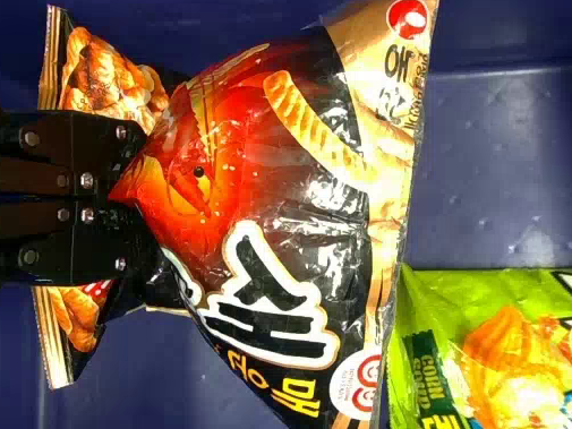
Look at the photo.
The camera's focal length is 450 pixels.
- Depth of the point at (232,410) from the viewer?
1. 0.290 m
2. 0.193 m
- 1.
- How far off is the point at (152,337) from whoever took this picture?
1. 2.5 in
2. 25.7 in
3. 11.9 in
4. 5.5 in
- 3.
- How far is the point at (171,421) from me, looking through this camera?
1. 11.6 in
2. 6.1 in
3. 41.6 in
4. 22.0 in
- 1.
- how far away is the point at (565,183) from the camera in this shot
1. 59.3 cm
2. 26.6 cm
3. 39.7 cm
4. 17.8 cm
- 2.
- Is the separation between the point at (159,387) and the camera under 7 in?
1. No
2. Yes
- 1.
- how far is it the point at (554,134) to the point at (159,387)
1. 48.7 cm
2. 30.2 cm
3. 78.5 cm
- 2.
